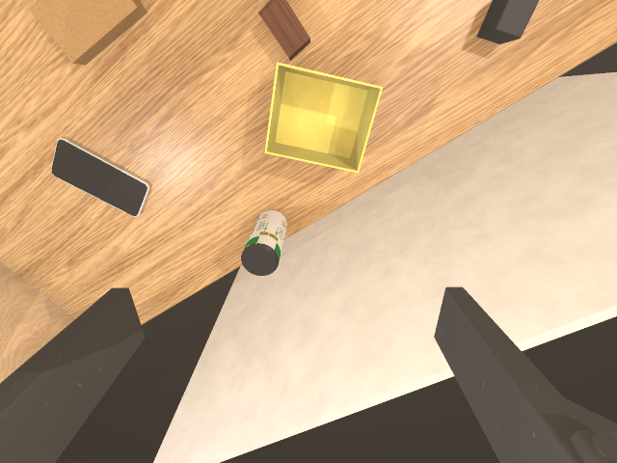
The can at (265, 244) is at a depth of 378 millimeters.
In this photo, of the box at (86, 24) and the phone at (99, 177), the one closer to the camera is the box.
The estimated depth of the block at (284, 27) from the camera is 352 millimeters.
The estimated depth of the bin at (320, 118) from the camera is 424 millimeters.
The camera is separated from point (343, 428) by 2256 millimeters.
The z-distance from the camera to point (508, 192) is 653 millimeters.
